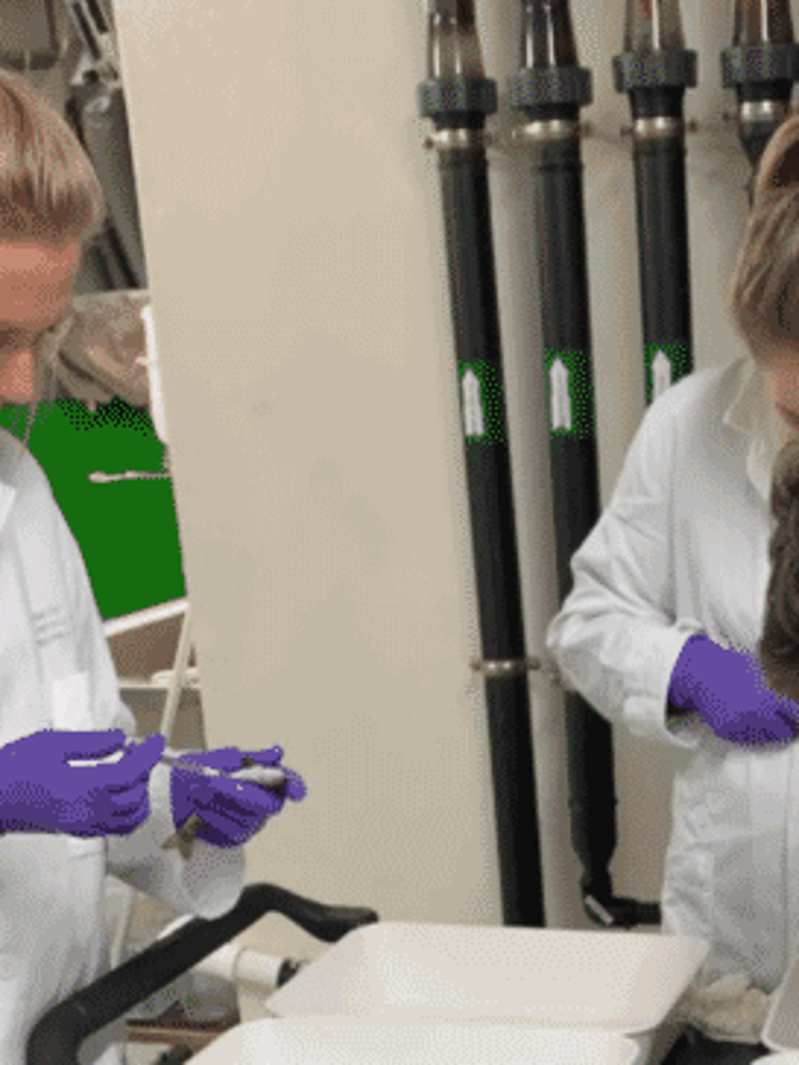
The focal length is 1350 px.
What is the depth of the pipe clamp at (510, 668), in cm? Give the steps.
Opposite edges: (471, 670), (541, 667)
Actual span ≈ 10.8 cm
Apparent span = √((541 − 471)² + (670 − 667)²) = 70 px
Depth = focal length × actual span / apparent span = 1350 × 10.8 / 70 = 208.3 cm
